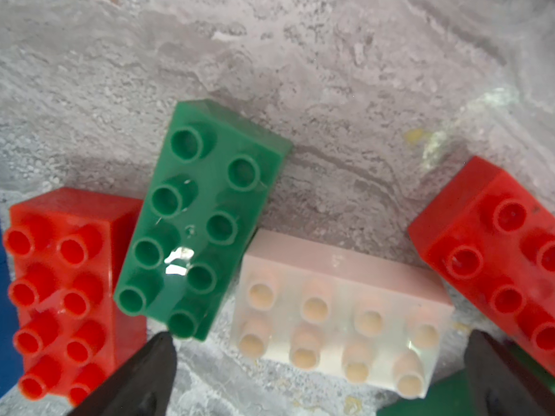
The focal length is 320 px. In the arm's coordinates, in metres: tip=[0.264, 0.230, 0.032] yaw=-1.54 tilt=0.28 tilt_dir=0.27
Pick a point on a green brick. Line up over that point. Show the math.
Green brick: pixel (203, 216)
Where the gripper would land: (319, 350)
Gap right in the picture ≈ -0.034 m
Gap up in the picture ≈ 0.038 m
Picture right, in the arm's axes = (cos(yaw), sin(yaw)) = (cos(-1.54), sin(-1.54)) = (0.031, -1.000)
Picture up, in the arm's axes = (-sin(yaw), cos(yaw)) = (1.000, 0.031)
Move = gap right × picture right + gap up × picture up = -0.034 × (0.031, -1.000) + 0.038 × (1.000, 0.031) = (0.037, 0.035) m
New position = tip + move = (0.264, 0.230) + (0.037, 0.035) = (0.301, 0.265) m
Distance to move = √(0.037² + 0.035²) = 0.051 m
Lined up before the move (within 0.02 m)? 0.051 ≥ 0.02, so no
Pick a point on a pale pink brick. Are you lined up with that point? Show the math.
Pale pink brick: pixel (341, 309)
Where the gripper would land: (319, 350)
Gap right in the picture ≈ 0.006 m
Gap up in the picture ≈ 0.012 m
Picture right, in the arm's axes = (cos(yaw), sin(yaw)) = (cos(-1.54), sin(-1.54)) = (0.031, -1.000)
Picture up, in the arm's axes = (-sin(yaw), cos(yaw)) = (1.000, 0.031)
Move = gap right × picture right + gap up × picture up = 0.006 × (0.031, -1.000) + 0.012 × (1.000, 0.031) = (0.012, -0.006) m
New position = tip + move = (0.264, 0.230) + (0.012, -0.006) = (0.276, 0.224) m
Distance to move = √(0.012² + (-0.006)²) = 0.013 m
Lined up (within 0.02 m)? 0.013 < 0.02, so yes
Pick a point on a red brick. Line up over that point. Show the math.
Red brick: pixel (69, 283)
Where the gripper would land: (319, 350)
Gap right in the picture ≈ -0.079 m
Gap up in the picture ≈ 0.016 m
Picture right, in the arm's axes = (cos(yaw), sin(yaw)) = (cos(-1.54), sin(-1.54)) = (0.031, -1.000)
Picture up, in the arm's axes = (-sin(yaw), cos(yaw)) = (1.000, 0.031)
Move = gap right × picture right + gap up × picture up = -0.079 × (0.031, -1.000) + 0.016 × (1.000, 0.031) = (0.014, 0.079) m
New position = tip + move = (0.264, 0.230) + (0.014, 0.079) = (0.278, 0.309) m
Distance to move = √(0.014² + 0.079²) = 0.080 m
Lined up before the move (within 0.02 m)? 0.080 ≥ 0.02, so no
